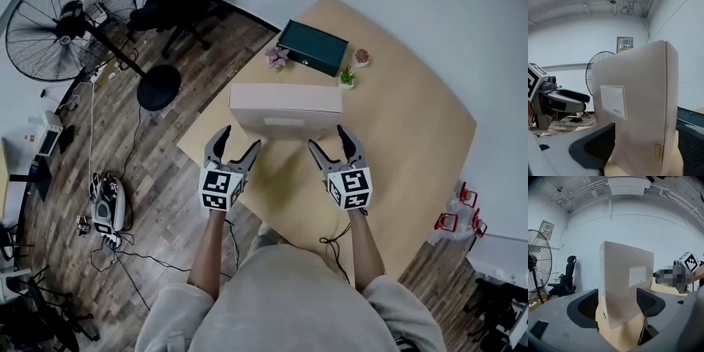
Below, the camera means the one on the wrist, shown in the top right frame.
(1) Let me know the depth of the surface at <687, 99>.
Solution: approx. 0.76 m
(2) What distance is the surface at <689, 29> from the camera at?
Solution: approx. 0.59 m
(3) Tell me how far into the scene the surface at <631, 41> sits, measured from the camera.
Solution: approx. 2.12 m
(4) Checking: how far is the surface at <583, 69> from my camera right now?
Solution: approx. 2.33 m
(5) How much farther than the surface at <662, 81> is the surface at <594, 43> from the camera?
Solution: approx. 2.09 m
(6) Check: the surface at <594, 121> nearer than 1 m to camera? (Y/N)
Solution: N
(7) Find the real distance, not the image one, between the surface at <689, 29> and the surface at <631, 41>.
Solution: approx. 1.69 m
